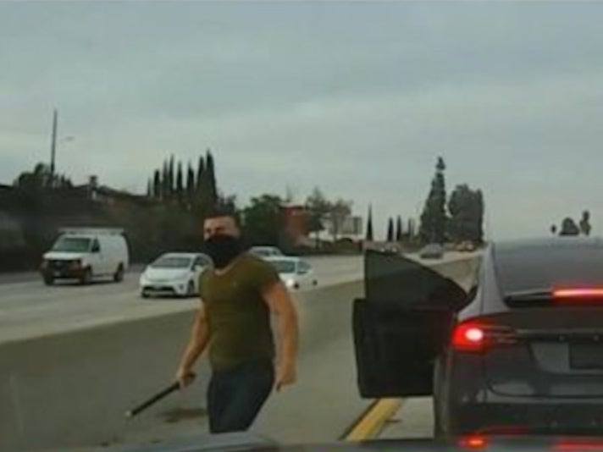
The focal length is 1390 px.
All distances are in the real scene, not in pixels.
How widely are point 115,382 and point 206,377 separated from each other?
95.4 inches

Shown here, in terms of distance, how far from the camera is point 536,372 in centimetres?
750

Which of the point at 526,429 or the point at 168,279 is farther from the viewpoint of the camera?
the point at 168,279

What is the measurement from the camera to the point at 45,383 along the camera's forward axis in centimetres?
892

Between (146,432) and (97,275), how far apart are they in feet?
141

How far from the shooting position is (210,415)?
8.25 metres

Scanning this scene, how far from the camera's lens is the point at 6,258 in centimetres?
6531

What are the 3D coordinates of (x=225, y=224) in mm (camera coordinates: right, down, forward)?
(-439, -7, 8070)

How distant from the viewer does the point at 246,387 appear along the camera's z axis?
26.5 ft

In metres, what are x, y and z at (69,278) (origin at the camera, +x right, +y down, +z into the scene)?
(-8.55, 1.92, 51.31)

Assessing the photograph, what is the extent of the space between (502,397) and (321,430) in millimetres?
3739

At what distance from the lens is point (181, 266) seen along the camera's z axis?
145ft

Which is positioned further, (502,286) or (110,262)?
(110,262)

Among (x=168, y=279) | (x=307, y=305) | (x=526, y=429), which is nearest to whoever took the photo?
(x=526, y=429)

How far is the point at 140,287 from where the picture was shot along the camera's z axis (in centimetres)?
4831

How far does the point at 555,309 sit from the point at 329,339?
1090cm

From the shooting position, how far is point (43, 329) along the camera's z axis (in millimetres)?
9891

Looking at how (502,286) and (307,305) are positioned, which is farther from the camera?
(307,305)

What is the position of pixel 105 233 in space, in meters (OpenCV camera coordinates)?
(-7.69, 0.28, 54.69)

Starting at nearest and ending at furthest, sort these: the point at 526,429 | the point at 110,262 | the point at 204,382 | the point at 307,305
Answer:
the point at 526,429 < the point at 204,382 < the point at 307,305 < the point at 110,262

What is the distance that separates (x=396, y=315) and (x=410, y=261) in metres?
1.03

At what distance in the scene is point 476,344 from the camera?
768 cm

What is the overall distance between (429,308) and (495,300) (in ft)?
4.03
